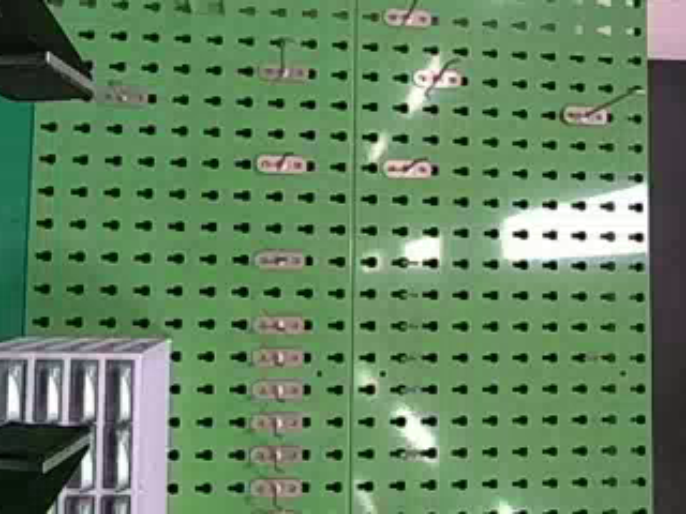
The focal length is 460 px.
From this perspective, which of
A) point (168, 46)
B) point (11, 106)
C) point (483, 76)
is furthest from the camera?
point (483, 76)

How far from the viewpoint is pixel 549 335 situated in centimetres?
76.7

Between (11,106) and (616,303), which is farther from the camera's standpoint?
(616,303)

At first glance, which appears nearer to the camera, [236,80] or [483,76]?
[236,80]

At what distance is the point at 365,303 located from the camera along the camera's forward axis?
73.0 centimetres

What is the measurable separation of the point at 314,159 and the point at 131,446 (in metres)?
0.47

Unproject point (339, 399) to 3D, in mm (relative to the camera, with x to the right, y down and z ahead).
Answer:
(-6, 221, 718)

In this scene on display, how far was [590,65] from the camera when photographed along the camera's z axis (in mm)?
798

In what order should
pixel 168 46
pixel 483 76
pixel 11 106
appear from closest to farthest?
1. pixel 11 106
2. pixel 168 46
3. pixel 483 76

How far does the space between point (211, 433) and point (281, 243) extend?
311mm

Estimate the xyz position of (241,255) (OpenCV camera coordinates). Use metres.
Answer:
(-0.164, -0.002, 0.730)

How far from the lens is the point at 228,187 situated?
0.71m

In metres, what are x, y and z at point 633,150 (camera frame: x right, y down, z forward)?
(0.487, -0.179, 0.811)

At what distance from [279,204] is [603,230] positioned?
531 millimetres

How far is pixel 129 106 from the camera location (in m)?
0.69

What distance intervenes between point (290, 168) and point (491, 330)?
1.364 feet

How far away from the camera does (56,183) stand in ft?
2.21

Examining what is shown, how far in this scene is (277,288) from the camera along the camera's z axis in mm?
739

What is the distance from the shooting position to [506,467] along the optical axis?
749 mm

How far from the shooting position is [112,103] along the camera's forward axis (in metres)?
0.69

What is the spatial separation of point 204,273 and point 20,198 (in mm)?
288

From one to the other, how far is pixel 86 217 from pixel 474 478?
0.73 metres

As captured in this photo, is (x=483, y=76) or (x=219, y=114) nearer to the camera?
(x=219, y=114)
